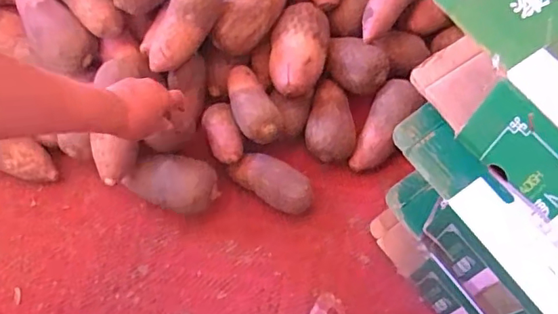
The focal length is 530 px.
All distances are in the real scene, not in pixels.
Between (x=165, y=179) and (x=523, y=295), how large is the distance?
44.5cm

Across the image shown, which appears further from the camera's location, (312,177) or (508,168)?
(312,177)

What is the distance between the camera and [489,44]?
39.3cm

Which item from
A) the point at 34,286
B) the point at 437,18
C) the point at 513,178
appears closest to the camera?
the point at 513,178

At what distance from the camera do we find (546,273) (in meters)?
0.46

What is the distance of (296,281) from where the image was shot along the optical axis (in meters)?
0.73

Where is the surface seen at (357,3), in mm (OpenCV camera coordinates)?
(122, -239, 824)

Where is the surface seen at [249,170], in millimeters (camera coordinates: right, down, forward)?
(-41, 19, 747)

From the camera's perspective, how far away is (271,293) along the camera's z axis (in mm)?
725

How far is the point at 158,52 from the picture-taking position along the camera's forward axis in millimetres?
711

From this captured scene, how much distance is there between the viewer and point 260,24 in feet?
2.51

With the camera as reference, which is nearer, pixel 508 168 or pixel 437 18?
pixel 508 168

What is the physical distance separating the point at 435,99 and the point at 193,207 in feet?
1.19

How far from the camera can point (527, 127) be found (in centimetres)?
37.7

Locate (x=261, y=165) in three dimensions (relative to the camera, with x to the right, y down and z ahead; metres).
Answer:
(-0.025, 0.012, 0.745)

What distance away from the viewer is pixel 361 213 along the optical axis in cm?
77.4

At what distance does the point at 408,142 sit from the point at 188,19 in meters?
0.35

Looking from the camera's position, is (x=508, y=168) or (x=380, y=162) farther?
(x=380, y=162)

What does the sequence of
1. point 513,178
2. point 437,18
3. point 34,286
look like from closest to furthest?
point 513,178, point 34,286, point 437,18

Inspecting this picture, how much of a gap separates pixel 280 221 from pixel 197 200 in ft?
0.41

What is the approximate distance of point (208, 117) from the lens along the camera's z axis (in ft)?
2.55

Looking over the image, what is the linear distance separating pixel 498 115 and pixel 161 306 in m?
0.51

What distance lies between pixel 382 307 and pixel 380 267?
55mm
